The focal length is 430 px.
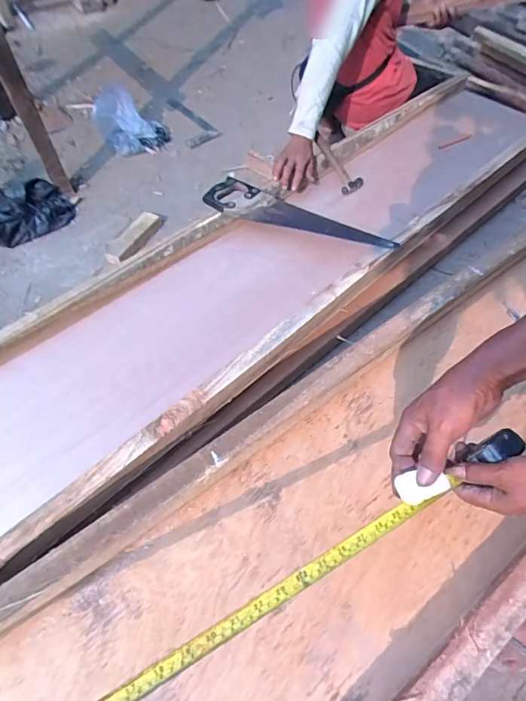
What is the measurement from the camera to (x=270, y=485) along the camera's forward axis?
25.19 inches

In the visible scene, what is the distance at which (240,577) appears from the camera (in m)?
0.567

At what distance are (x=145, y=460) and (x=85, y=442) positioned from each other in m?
0.154

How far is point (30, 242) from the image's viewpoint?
1.330 metres

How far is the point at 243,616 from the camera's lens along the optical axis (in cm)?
41.0

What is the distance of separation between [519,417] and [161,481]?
578 millimetres

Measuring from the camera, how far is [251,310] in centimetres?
99.3

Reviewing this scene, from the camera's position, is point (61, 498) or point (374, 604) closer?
point (374, 604)

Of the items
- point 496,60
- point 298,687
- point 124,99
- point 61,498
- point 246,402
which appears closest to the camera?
point 298,687

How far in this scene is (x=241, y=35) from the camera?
2233 mm

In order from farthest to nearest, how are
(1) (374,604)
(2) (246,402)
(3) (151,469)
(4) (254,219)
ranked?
1. (4) (254,219)
2. (2) (246,402)
3. (3) (151,469)
4. (1) (374,604)

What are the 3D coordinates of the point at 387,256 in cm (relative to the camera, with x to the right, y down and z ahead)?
(30.2, -22.7, 104.5)

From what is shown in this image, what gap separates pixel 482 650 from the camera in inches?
19.01

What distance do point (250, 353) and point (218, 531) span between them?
37.0cm

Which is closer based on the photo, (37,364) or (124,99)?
(37,364)

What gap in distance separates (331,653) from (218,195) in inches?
38.53

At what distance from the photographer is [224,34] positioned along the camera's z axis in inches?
93.11

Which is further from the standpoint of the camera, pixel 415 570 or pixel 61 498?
pixel 61 498

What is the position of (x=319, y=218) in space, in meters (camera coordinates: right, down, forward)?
(0.143, -0.329, 1.082)

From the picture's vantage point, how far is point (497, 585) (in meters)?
0.524

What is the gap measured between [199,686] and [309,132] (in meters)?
1.228

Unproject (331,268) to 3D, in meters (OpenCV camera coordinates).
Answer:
(0.166, -0.199, 1.051)

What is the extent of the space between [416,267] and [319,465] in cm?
77.3
